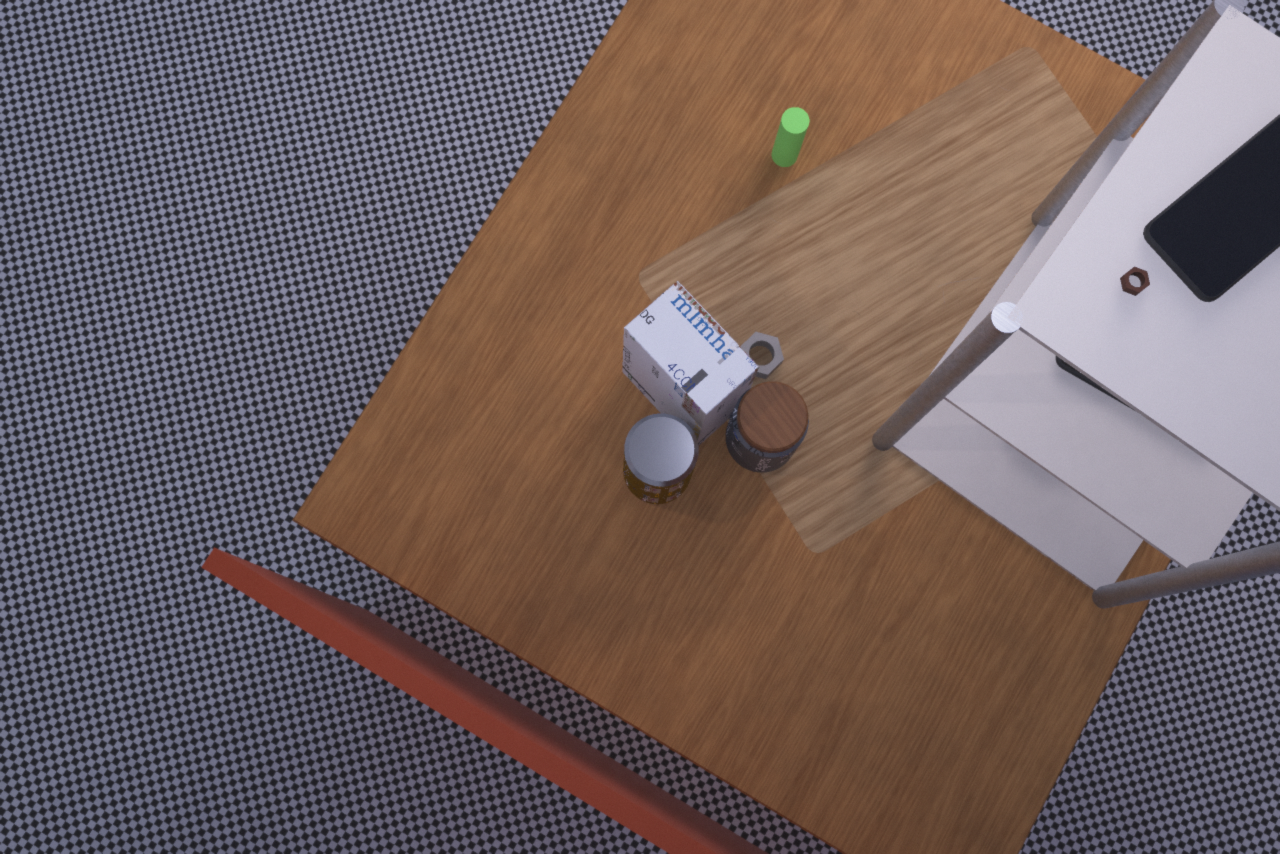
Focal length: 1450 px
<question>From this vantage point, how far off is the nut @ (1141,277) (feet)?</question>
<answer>3.2</answer>
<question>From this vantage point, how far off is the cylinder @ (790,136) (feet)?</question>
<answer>4.6</answer>
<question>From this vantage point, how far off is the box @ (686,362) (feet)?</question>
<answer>4.1</answer>
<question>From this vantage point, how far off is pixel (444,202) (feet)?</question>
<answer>7.1</answer>
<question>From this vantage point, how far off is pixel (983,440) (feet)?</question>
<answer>4.6</answer>
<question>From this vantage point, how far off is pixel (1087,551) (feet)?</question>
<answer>4.6</answer>
